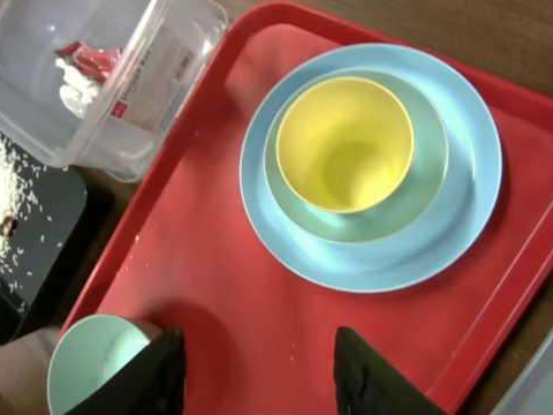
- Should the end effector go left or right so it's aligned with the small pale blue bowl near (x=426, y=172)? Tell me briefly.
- Should be right.
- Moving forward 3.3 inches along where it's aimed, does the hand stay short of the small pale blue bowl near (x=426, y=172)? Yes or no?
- Yes.
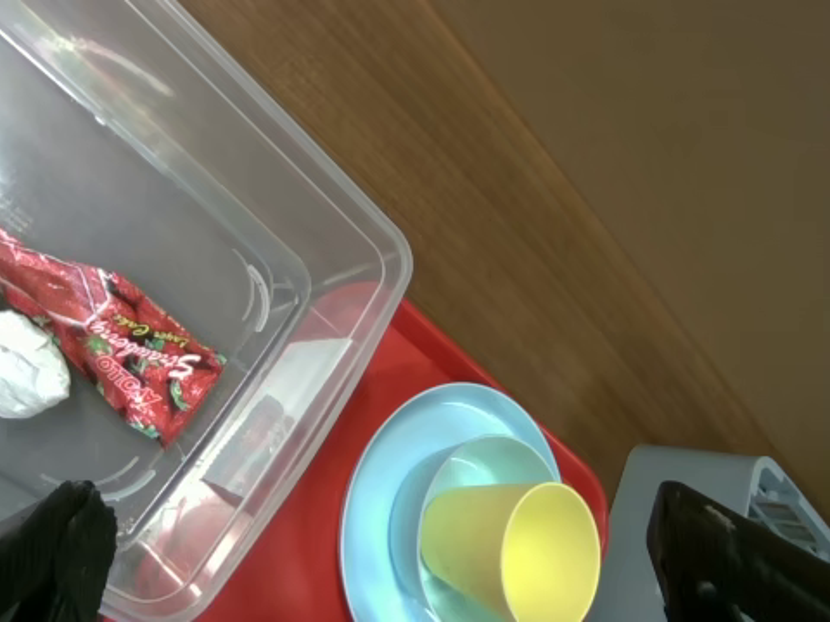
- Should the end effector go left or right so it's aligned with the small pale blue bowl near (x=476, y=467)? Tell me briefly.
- Should be right.
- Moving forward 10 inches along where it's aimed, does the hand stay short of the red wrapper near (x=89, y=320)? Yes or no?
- No.
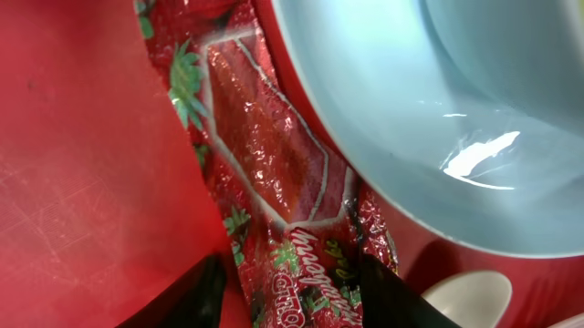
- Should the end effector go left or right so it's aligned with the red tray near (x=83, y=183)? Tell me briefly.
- Should be left.
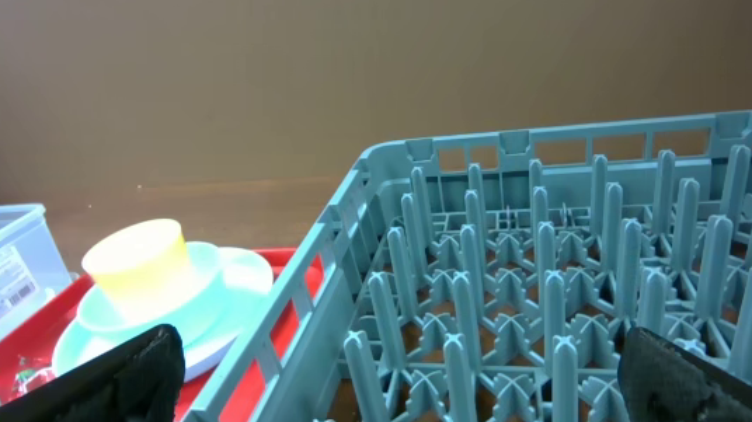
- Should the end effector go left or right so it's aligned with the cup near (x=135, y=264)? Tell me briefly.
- Should be left.
